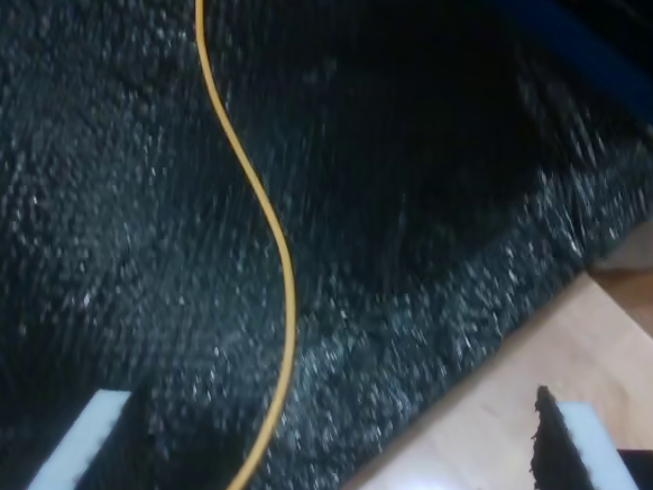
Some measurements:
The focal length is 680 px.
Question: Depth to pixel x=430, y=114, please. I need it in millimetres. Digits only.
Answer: 510

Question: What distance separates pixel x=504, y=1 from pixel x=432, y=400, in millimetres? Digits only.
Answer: 386

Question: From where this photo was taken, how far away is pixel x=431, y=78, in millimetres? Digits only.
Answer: 527

